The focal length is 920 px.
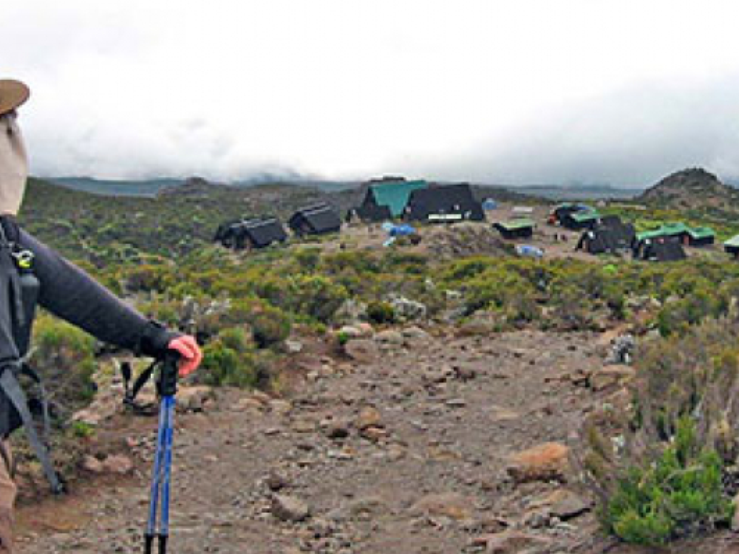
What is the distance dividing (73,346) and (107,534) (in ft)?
9.33

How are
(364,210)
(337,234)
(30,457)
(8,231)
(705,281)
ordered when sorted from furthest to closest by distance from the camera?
(364,210) > (337,234) > (705,281) > (30,457) > (8,231)

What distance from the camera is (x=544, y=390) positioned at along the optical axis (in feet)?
36.0

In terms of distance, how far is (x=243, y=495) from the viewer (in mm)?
7438

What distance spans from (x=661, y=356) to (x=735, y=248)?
47510 mm

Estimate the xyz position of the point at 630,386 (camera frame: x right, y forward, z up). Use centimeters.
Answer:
(224, 773, -94)

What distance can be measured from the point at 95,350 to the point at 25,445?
4451 mm

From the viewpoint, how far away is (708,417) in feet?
18.6

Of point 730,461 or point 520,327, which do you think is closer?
point 730,461

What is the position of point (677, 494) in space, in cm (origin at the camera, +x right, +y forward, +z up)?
(166, 481, -118)

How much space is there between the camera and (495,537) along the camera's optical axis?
19.7 ft

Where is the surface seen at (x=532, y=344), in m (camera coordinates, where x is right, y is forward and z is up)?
(2.58, 14.34, -1.07)

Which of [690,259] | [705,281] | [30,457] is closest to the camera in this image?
[30,457]

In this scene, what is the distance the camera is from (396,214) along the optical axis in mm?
66923

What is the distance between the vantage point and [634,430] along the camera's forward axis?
22.3 feet

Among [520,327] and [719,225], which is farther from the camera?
[719,225]

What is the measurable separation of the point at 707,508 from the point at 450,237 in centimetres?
3809

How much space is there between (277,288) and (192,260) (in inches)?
1034

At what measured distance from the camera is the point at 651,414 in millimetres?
6193

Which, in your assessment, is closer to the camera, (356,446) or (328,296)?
(356,446)

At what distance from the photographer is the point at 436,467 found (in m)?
8.21

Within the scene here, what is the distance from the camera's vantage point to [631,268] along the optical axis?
3241cm

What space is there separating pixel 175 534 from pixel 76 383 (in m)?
2.70
